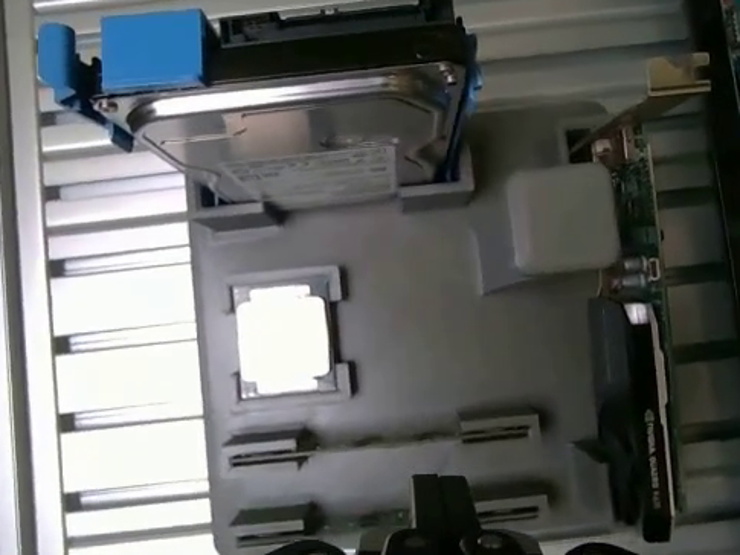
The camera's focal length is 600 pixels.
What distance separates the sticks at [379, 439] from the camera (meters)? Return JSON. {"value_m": 0.29}
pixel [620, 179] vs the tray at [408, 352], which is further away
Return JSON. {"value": "tray at [408, 352]"}
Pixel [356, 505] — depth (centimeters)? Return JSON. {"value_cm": 29}
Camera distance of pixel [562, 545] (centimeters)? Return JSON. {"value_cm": 29}
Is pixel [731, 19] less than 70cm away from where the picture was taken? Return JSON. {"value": true}
